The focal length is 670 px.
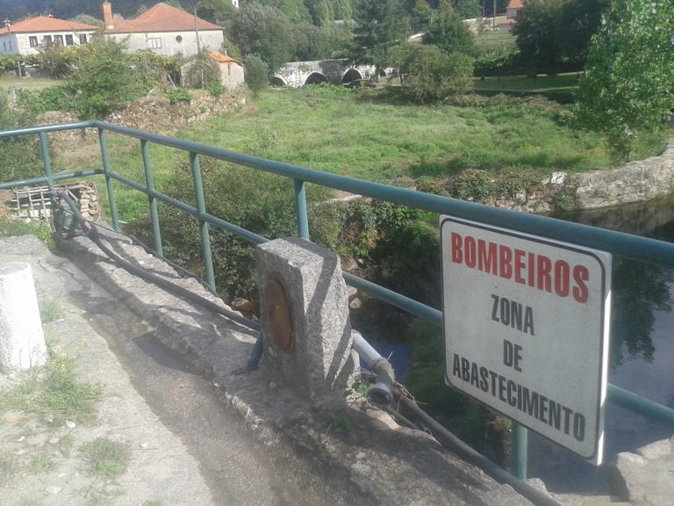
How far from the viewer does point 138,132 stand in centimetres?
509

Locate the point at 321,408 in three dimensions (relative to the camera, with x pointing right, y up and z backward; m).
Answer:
(-0.07, -0.69, -2.99)

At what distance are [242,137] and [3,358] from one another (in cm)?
2813

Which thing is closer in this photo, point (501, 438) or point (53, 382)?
point (53, 382)

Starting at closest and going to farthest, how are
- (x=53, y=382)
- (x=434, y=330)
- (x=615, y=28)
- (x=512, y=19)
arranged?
(x=53, y=382) → (x=434, y=330) → (x=615, y=28) → (x=512, y=19)

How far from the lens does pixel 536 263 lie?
198 cm

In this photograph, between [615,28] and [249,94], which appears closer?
[615,28]

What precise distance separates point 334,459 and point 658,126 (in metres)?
25.5

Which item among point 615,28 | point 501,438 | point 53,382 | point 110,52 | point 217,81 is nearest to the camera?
point 53,382

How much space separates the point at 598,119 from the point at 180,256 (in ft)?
55.8

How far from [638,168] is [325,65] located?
1790 inches

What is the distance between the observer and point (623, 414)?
37.0ft

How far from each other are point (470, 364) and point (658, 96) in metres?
24.3

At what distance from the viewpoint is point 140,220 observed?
55.4 feet

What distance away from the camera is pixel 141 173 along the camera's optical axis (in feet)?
75.3

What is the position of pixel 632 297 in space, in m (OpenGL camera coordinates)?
(7.31, -1.10, -16.56)

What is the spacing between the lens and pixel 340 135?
30328 millimetres

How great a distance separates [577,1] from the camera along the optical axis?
148ft

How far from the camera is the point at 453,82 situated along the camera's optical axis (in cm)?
4372

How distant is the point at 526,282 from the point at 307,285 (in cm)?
108

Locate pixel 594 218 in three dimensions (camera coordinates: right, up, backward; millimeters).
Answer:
(9036, 1216, -23484)

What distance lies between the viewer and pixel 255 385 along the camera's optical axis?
10.8 feet

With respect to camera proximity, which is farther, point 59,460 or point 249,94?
point 249,94
